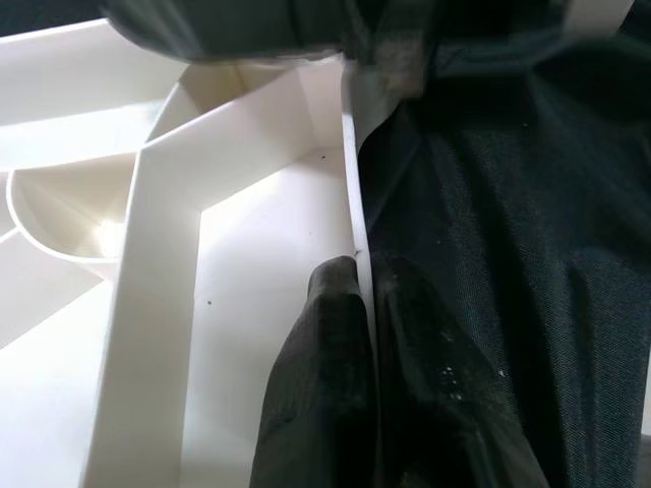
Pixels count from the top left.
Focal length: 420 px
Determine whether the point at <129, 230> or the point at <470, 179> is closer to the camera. point at <129, 230>
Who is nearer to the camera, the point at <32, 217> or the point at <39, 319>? point at <32, 217>
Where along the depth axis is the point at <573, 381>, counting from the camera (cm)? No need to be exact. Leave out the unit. 11
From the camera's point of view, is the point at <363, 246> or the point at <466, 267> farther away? point at <466, 267>
